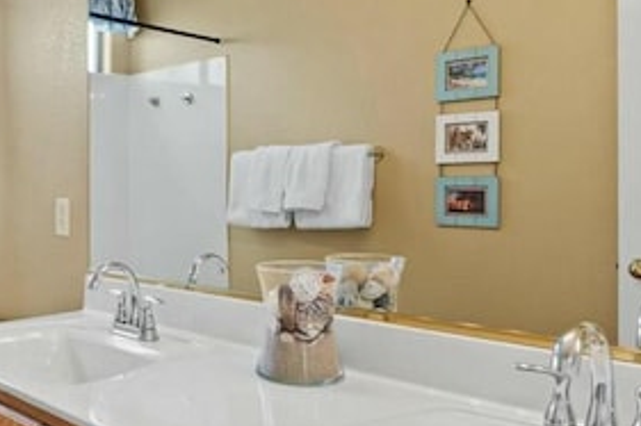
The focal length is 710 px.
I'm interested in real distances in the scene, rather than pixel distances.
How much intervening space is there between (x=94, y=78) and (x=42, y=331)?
0.75 m

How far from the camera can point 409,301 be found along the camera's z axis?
1.38 m

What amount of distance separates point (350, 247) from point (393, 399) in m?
0.33

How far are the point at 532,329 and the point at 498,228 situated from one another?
169mm

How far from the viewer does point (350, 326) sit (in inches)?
55.8

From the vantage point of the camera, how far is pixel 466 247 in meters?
1.32

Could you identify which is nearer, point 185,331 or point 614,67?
point 614,67

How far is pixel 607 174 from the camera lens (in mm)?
1188

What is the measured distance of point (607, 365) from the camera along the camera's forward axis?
1.05 metres

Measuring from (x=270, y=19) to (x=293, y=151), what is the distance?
293 mm

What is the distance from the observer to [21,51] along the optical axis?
2259 mm

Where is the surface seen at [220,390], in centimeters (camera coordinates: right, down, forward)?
(-18, 31, 124)

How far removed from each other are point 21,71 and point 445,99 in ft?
5.16

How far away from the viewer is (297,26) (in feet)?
4.92

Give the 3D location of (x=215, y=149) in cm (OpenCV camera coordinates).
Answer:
(-25, -15, 169)

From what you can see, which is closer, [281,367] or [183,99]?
[281,367]

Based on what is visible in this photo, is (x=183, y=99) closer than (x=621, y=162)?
No

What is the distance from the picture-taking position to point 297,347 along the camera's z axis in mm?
1286

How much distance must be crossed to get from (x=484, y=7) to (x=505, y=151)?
24 centimetres

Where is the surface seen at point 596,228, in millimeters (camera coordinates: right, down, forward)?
(400, 22, 1201)

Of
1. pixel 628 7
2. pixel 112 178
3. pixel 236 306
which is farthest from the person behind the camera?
pixel 112 178

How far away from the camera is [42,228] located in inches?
87.1

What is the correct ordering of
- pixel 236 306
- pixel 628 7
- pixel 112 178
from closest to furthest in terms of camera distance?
pixel 628 7 → pixel 236 306 → pixel 112 178
